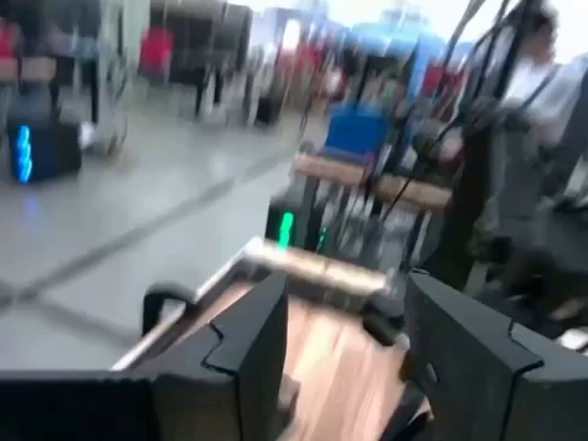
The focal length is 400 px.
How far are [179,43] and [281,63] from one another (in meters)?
1.393

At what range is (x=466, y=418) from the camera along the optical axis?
0.230 feet

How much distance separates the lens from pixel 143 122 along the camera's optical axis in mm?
5560

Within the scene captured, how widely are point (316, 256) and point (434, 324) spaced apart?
226.8 cm

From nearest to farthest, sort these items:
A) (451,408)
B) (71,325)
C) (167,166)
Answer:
1. (451,408)
2. (71,325)
3. (167,166)

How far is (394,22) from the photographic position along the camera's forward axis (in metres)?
4.774

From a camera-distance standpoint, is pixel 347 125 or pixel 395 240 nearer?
pixel 347 125

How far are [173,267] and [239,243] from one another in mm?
529

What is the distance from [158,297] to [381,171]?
128.7 cm

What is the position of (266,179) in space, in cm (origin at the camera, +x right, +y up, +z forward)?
(-28.3, 42.5, 421.6)

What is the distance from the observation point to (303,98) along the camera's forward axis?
18.684 ft

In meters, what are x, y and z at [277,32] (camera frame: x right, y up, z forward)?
(-0.218, 2.539, 5.431)

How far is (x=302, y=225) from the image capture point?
1.895 m

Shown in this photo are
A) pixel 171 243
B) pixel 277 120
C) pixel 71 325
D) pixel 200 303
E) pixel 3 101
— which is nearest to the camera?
pixel 200 303

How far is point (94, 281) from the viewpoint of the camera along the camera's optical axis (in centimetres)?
218.4

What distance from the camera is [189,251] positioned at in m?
2.628

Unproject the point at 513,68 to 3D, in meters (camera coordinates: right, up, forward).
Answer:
(0.851, 0.589, 1.498)

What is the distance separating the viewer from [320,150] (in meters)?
1.993

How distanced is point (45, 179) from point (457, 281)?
345.1cm

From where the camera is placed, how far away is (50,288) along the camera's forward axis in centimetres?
207.3

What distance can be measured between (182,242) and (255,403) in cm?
275.4

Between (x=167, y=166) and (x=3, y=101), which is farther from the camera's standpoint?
(x=167, y=166)

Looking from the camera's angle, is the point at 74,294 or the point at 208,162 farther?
the point at 208,162
